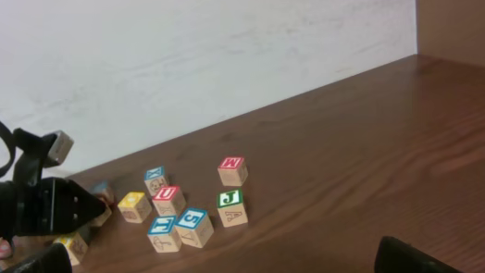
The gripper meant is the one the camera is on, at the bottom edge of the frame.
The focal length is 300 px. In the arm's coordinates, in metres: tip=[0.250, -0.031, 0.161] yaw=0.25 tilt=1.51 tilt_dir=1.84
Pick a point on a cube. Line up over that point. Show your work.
Cube: pixel (231, 206)
Where the gripper would land: below the picture
Offset right in the picture ≈ -0.024 m
Offset up in the picture ≈ 0.209 m
Picture right, in the arm's axes = (cos(yaw), sin(yaw)) = (cos(0.25), sin(0.25)) = (0.969, 0.247)
Picture up, in the arm's axes = (-sin(yaw), cos(yaw)) = (-0.247, 0.969)
Move = offset right × picture right + offset up × picture up = -0.024 × (0.969, 0.247) + 0.209 × (-0.247, 0.969) = (-0.075, 0.197) m
Goal = tip + move = (0.250, -0.031) + (-0.075, 0.197) = (0.175, 0.166) m
Distance to move = √((-0.075)² + 0.197²) = 0.211 m
Already lined up (within 0.02 m)? 0.211 ≥ 0.02, so no
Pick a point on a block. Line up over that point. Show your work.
Block: pixel (194, 228)
Where the gripper would land: below the picture
Offset right in the picture ≈ -0.066 m
Offset up in the picture ≈ 0.185 m
Picture right, in the arm's axes = (cos(yaw), sin(yaw)) = (cos(0.25), sin(0.25)) = (0.969, 0.247)
Picture up, in the arm's axes = (-sin(yaw), cos(yaw)) = (-0.247, 0.969)
Move = offset right × picture right + offset up × picture up = -0.066 × (0.969, 0.247) + 0.185 × (-0.247, 0.969) = (-0.110, 0.163) m
Goal = tip + move = (0.250, -0.031) + (-0.110, 0.163) = (0.140, 0.132) m
Distance to move = √((-0.110)² + 0.163²) = 0.197 m
Already lined up (within 0.02 m)? 0.197 ≥ 0.02, so no
